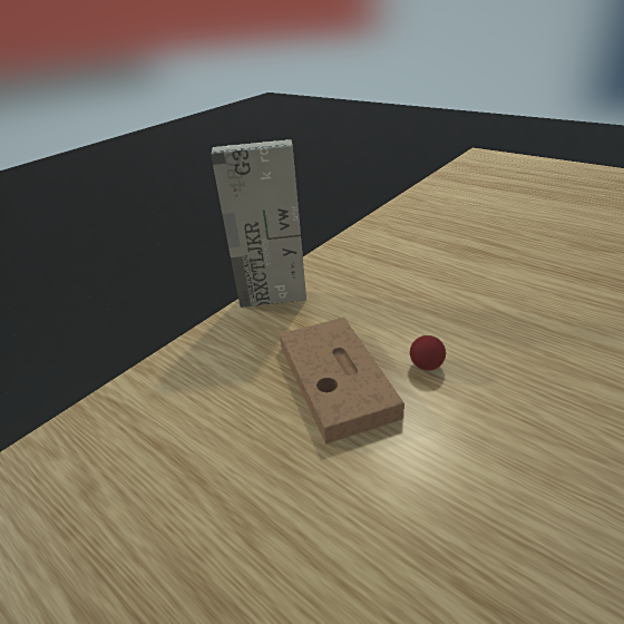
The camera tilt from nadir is 55 degrees.
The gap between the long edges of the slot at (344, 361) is 1.1 cm.
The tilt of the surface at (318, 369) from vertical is 90 degrees.
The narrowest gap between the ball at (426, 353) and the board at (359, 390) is 3.0 cm.
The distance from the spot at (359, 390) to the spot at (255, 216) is 18.2 cm.
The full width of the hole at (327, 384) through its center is 1.6 cm.
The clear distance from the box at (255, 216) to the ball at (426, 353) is 13.1 cm.
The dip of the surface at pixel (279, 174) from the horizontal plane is 90 degrees.
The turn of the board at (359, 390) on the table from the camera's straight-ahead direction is 16 degrees.
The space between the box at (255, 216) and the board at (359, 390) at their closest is 6.3 cm.
